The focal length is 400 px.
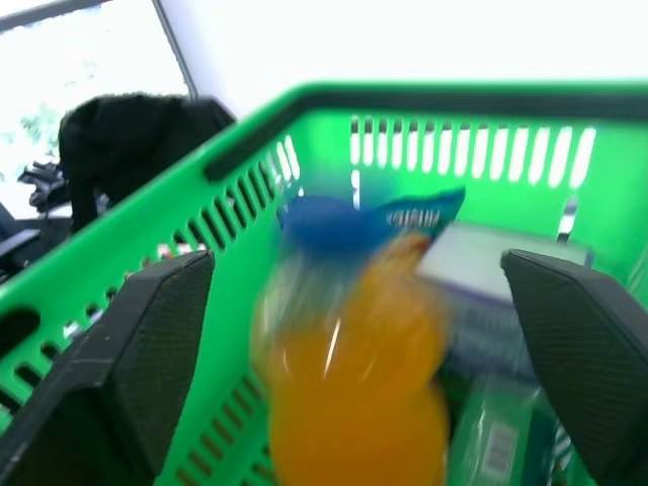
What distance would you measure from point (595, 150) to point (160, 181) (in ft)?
0.87

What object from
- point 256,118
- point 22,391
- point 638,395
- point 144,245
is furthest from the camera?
point 256,118

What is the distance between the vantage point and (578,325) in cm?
7.4

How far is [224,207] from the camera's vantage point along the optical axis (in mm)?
278

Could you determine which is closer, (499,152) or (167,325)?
(167,325)

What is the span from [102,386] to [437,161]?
28.6 cm

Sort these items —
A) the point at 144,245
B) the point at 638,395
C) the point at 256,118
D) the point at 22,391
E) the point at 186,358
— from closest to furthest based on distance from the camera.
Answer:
the point at 638,395, the point at 186,358, the point at 22,391, the point at 144,245, the point at 256,118

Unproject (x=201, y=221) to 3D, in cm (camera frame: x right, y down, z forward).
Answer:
(-8.1, -1.5, 26.4)

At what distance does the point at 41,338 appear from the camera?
18.9 cm

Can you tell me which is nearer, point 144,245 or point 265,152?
point 144,245

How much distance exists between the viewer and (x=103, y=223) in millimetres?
210

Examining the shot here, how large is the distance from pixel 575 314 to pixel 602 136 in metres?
0.21

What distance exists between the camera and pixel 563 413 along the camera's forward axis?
0.261ft

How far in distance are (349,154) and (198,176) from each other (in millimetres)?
137

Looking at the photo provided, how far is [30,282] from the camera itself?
0.18m

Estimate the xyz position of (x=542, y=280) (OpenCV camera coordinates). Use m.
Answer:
(0.048, 0.008, 0.087)

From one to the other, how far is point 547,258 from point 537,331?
17mm

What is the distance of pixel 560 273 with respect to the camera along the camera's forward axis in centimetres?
8.0

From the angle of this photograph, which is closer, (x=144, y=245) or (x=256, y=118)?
(x=144, y=245)

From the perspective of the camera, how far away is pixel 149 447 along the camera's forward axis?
6.6cm

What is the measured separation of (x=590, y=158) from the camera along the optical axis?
0.805ft

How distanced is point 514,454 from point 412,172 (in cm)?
20.7

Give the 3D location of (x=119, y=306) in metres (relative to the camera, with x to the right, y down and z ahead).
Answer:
(-0.036, 0.011, 0.069)
